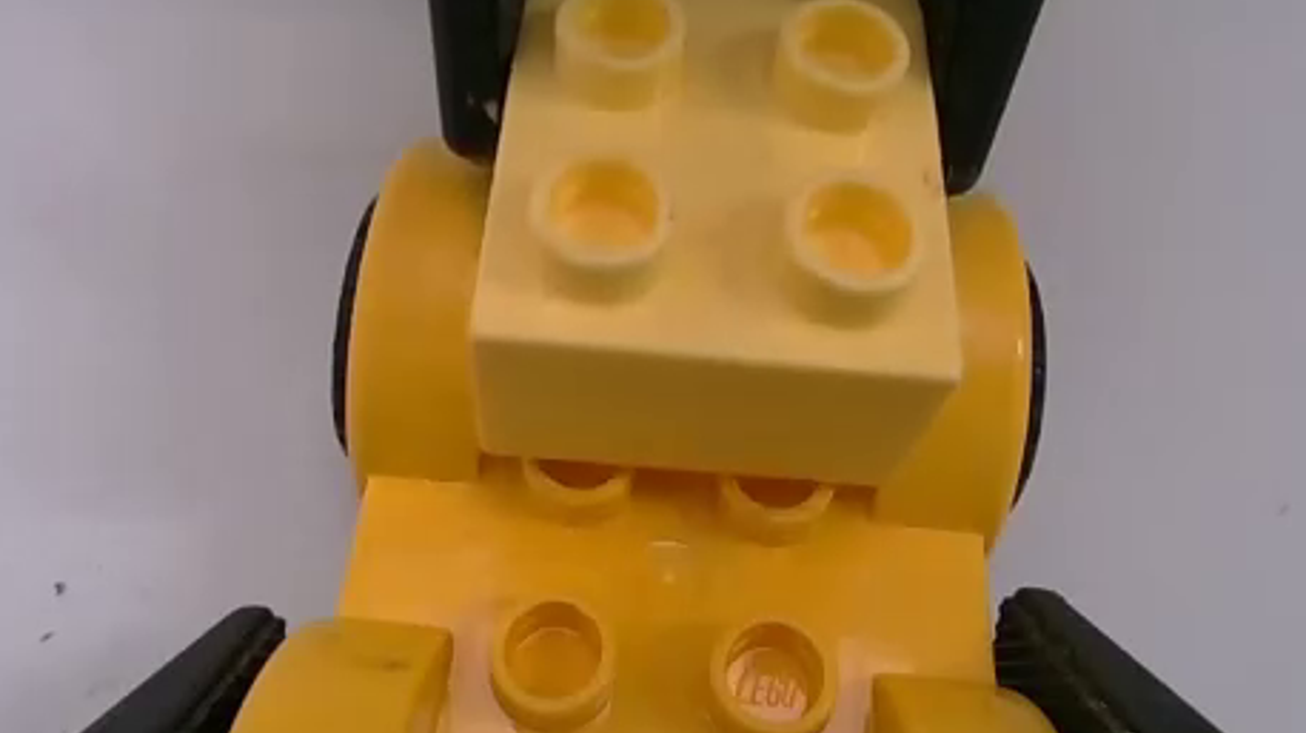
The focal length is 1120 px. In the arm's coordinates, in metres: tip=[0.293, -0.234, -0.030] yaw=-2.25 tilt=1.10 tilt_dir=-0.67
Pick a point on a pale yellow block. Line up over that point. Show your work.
Pale yellow block: at (717, 400)
Going straight down, the gripper lands at: (637, 666)
Gap right in the picture: about 0.007 m
Gap up in the picture: about 0.008 m
Picture right, in the arm's axes = (cos(yaw), sin(yaw)) = (cos(-2.25), sin(-2.25)) = (-0.628, -0.778)
Picture up, in the arm's axes = (-sin(yaw), cos(yaw)) = (0.778, -0.628)
Move = gap right * picture right + gap up * picture up = 0.007 * (-0.628, -0.778) + 0.008 * (0.778, -0.628) = (0.002, -0.010) m
Target = tip + move = (0.293, -0.234) + (0.002, -0.010) = (0.295, -0.244) m
Distance to move = sqrt(0.002^2 + (-0.010)^2) = 0.010 m
Lined up before moving (within 0.02 m)? 0.010 < 0.02, so yes
